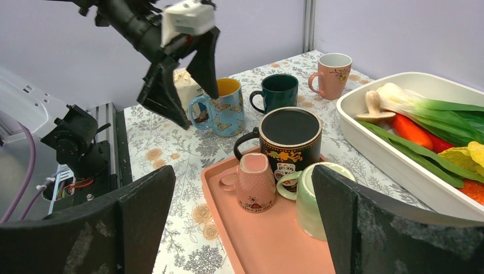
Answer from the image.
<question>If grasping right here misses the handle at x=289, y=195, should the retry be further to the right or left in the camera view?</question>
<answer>right</answer>
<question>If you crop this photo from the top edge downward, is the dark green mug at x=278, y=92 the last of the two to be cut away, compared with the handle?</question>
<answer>no</answer>
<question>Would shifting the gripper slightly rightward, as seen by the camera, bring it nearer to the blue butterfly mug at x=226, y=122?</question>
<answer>no</answer>
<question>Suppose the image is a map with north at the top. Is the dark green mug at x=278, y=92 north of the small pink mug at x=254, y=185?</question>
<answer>yes</answer>
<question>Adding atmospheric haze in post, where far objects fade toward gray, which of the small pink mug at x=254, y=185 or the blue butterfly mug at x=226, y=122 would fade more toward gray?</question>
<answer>the blue butterfly mug</answer>
